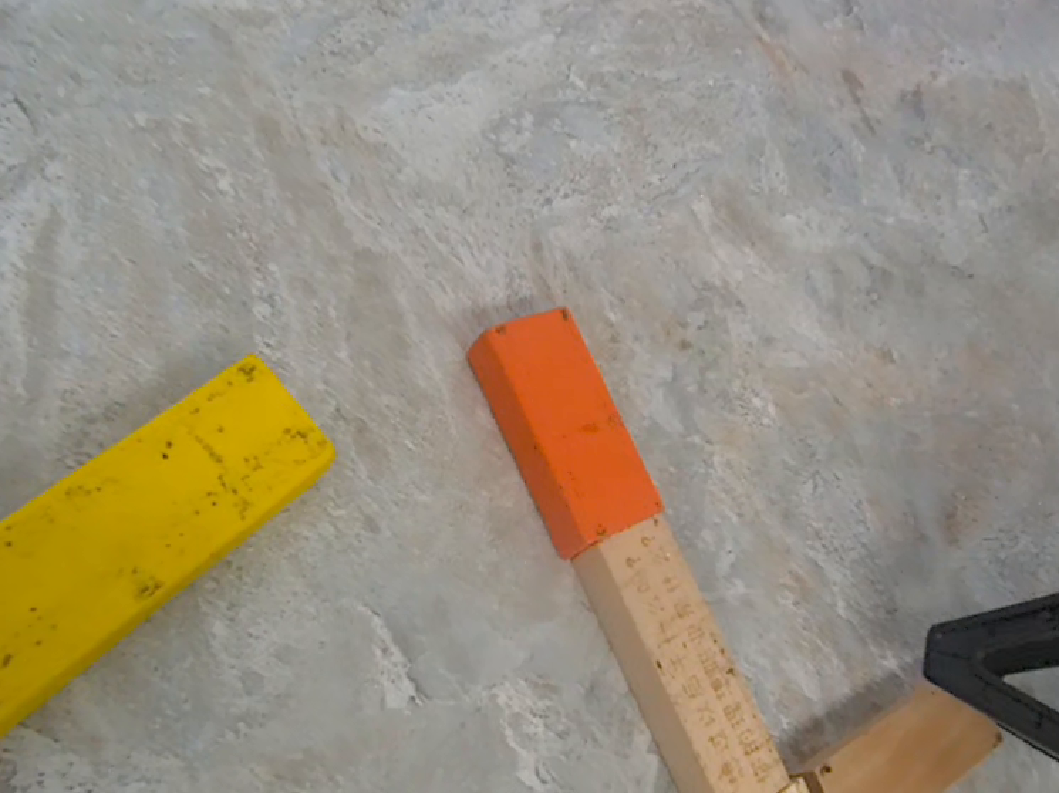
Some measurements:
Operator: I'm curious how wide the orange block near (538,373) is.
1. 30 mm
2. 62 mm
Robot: 1
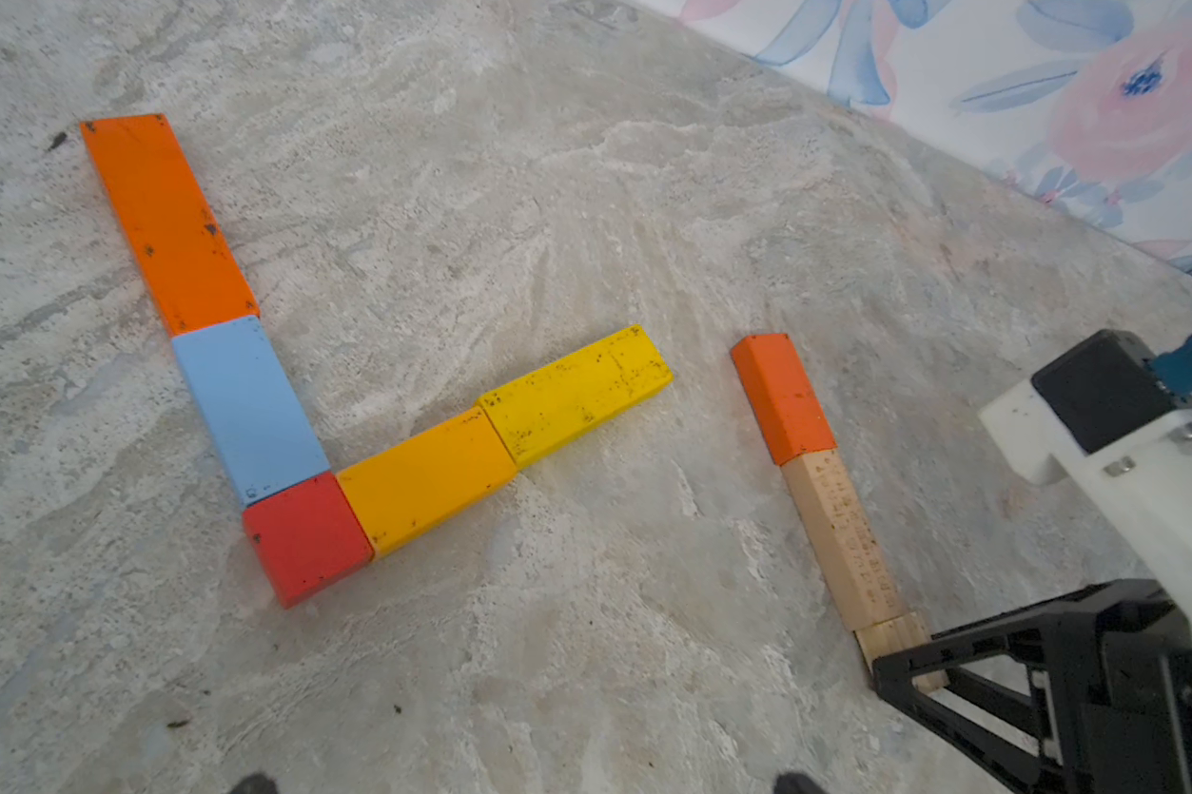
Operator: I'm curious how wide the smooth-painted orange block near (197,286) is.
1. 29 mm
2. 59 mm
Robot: 1
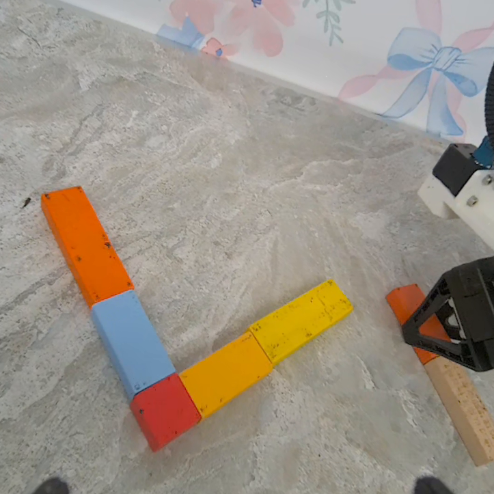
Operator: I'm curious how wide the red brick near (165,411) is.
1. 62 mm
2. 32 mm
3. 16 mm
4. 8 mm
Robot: 2
